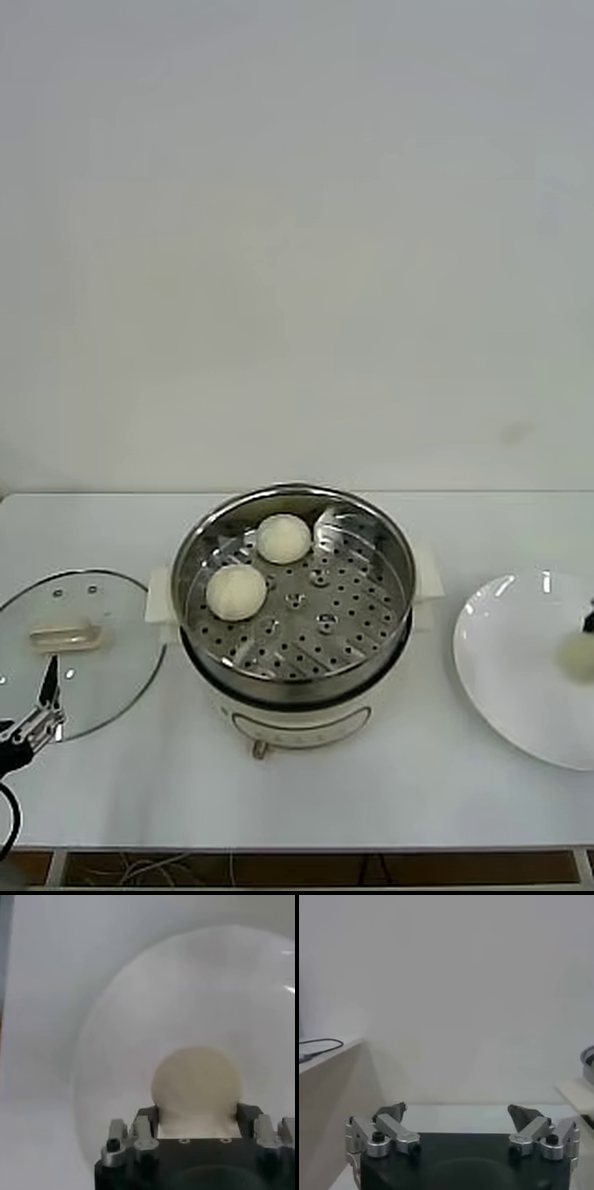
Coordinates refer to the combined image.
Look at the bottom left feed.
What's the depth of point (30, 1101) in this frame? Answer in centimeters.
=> 29.4 cm
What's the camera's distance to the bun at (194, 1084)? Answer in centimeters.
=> 22.8 cm
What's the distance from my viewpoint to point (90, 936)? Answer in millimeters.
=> 294 mm
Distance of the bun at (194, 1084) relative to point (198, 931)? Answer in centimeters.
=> 14.3 cm
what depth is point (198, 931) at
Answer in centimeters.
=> 26.7 cm
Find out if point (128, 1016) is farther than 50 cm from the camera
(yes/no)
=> no
